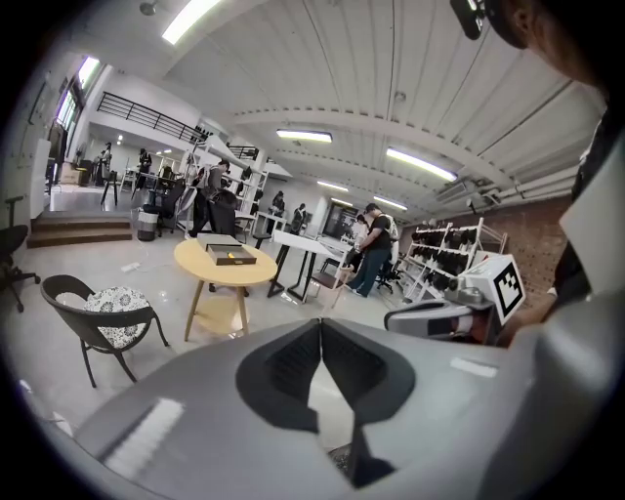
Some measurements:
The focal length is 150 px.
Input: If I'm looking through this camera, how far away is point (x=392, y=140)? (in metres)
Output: It's about 2.114 metres away.
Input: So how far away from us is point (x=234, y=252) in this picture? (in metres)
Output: Its depth is about 0.869 metres.
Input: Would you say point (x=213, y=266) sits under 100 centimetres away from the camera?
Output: Yep.
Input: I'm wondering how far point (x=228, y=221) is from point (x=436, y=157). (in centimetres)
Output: They're about 337.7 centimetres apart.
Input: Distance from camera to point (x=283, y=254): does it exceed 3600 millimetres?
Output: Nope.
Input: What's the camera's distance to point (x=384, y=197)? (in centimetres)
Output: 464.7 centimetres.
